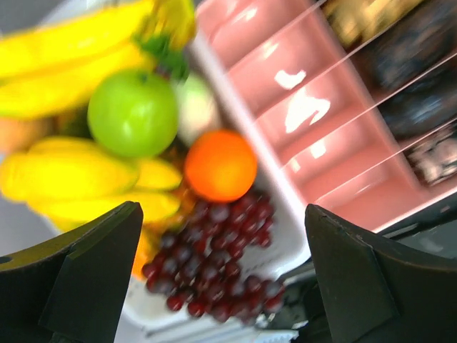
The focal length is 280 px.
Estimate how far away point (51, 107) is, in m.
0.25
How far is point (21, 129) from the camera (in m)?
0.27
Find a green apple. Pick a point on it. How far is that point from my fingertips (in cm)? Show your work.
Where the fingertips would meet: pixel (222, 207), depth ≈ 14.9 cm
Green apple: pixel (132, 117), depth ≈ 23.0 cm
Ahead = object depth - fingertip depth = 23.0 - 14.9 = 8.1 cm
Right of the fingertips ≈ -7.6 cm
Down from the fingertips ≈ -6.4 cm
Distance = sqrt(ahead^2 + right^2 + down^2) = sqrt(8.1^2 + (-7.6)^2 + (-6.4)^2) = 12.8 cm
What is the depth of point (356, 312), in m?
0.09
